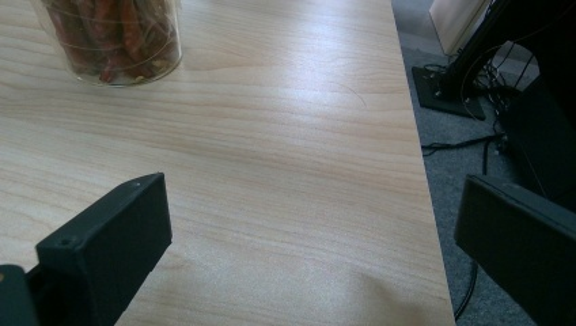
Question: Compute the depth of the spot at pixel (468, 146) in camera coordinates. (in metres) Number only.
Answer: 1.174

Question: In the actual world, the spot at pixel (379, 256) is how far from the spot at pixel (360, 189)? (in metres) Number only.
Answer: 0.032

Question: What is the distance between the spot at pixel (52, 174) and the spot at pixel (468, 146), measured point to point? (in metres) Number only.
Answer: 1.340

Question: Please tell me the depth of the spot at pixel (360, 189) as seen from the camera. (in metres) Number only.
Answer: 0.139

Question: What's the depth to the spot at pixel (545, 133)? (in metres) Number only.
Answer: 0.979

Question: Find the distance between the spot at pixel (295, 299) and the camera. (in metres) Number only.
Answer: 0.104

